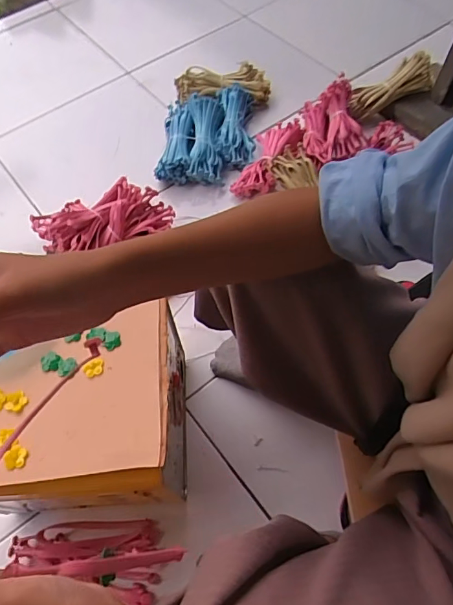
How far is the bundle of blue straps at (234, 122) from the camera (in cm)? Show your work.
Edges: (234, 86), (239, 170)
Real size ~ 18.8 cm
Apparent size = sqrt((239 - 234)**2 + (170 - 86)**2) = 84 px
Focal length ~ 450 px
Depth = focal length * real size / apparent size = 450 * 18.8 / 84 = 100.7 cm
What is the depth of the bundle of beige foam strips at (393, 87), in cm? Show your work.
Edges: (349, 109), (436, 65)
Real size ~ 21.7 cm
Apparent size = sqrt((436 - 349)**2 + (109 - 65)**2) = 97 px
Depth = focal length * real size / apparent size = 450 * 21.7 / 97 = 100.7 cm
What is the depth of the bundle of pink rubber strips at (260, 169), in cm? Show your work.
Edges: (294, 118), (248, 198)
Real size ~ 19.8 cm
Apparent size = sqrt((294 - 248)**2 + (198 - 118)**2) = 92 px
Depth = focal length * real size / apparent size = 450 * 19.8 / 92 = 96.8 cm
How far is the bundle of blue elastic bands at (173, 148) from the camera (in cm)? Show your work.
Edges: (181, 103), (169, 185)
Real size ~ 18.1 cm
Apparent size = sqrt((181 - 169)**2 + (185 - 103)**2) = 83 px
Depth = focal length * real size / apparent size = 450 * 18.1 / 83 = 98.1 cm
